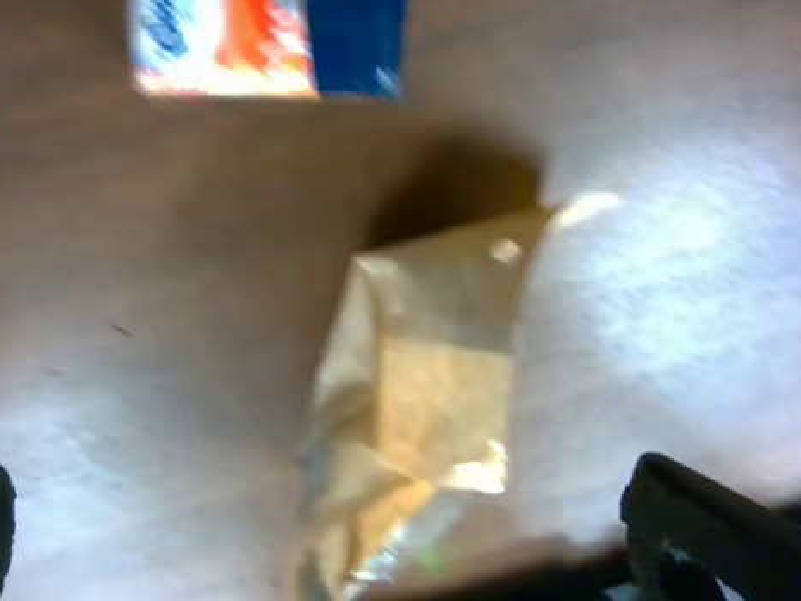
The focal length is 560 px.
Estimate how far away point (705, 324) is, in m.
0.287
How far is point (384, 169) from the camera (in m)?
0.226
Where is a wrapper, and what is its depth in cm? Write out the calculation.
Location: (229, 38)
Endpoints: (130, 39), (398, 39)
Size in pixels = 398 - 130 = 268 px
Real size ~ 7.1 cm
Depth = focal length * real size / size in pixels = 560 * 7.1 / 268 = 14.8 cm
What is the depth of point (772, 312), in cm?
29.0
